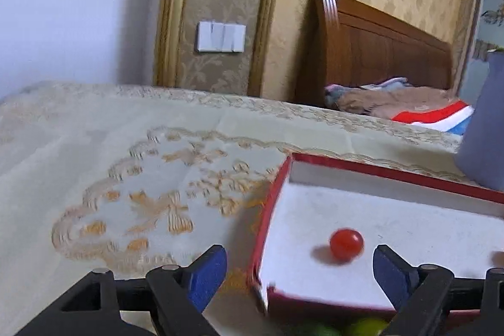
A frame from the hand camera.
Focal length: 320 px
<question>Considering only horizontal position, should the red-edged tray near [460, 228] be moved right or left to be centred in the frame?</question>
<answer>Left.</answer>
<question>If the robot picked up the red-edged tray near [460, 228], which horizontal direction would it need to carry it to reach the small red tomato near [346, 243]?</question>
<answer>Left.</answer>
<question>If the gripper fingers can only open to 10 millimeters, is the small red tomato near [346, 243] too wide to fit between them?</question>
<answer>Yes.</answer>
